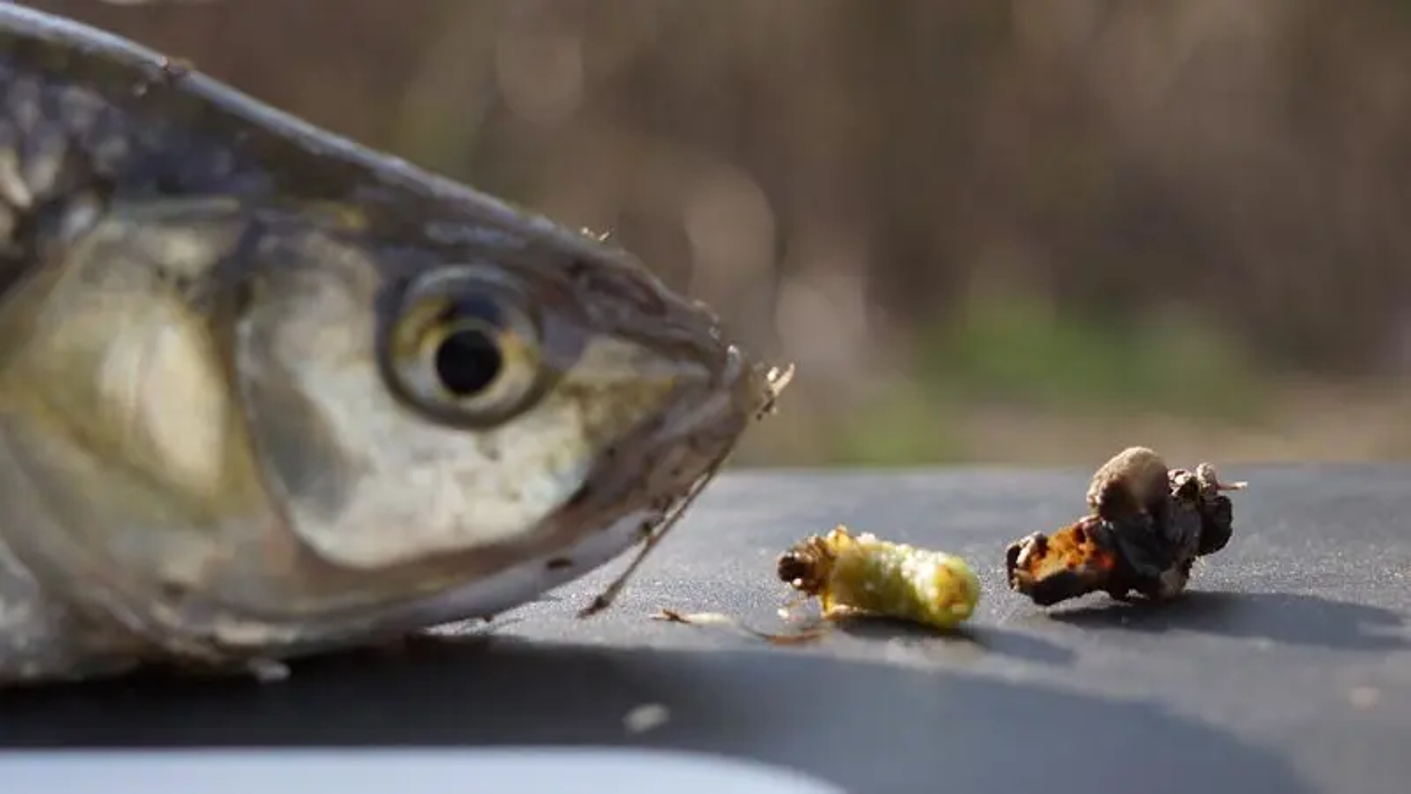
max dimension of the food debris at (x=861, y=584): 24 mm
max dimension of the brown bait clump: 20 mm
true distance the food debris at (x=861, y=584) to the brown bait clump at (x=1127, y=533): 21 mm
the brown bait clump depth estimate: 222 mm
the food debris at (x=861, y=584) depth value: 217 mm
